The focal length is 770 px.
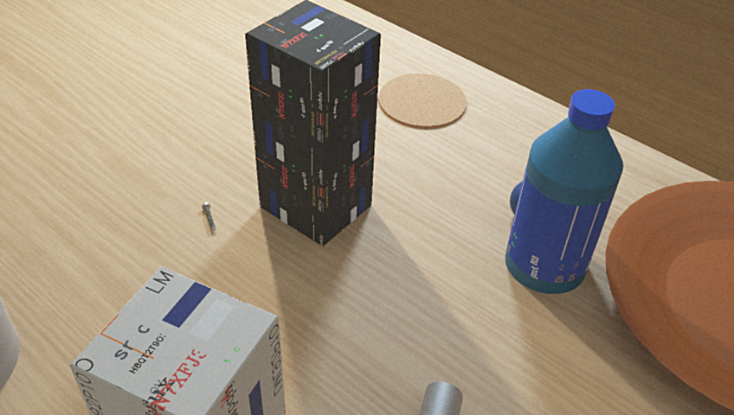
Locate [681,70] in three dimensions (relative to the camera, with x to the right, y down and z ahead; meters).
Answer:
(0.925, -0.403, 2.259)

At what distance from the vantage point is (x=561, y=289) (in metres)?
0.630

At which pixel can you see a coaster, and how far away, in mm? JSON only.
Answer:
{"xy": [422, 100], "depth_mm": 813}

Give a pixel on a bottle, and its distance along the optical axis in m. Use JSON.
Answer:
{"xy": [565, 197], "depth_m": 0.560}

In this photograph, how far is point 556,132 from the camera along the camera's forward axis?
1.835 ft

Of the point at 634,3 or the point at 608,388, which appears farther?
the point at 634,3

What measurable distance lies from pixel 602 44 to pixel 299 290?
6.459 feet

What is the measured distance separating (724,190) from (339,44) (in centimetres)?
38.8

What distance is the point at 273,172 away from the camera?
0.647 m

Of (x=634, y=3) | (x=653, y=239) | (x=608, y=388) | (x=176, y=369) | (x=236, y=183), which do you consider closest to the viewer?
(x=176, y=369)

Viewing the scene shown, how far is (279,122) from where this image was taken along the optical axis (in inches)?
23.72

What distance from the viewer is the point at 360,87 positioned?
0.588 meters

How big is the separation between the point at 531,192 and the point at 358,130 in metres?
0.145

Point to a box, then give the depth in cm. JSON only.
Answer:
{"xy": [314, 117], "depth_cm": 57.0}

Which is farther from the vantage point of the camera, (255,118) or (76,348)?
(255,118)

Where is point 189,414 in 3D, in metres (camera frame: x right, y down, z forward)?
(-0.078, 0.091, 0.339)

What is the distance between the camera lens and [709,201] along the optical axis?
696 mm

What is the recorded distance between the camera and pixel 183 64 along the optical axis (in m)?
0.853

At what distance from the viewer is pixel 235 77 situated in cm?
83.8

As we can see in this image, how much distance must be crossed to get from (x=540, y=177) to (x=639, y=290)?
0.463 ft
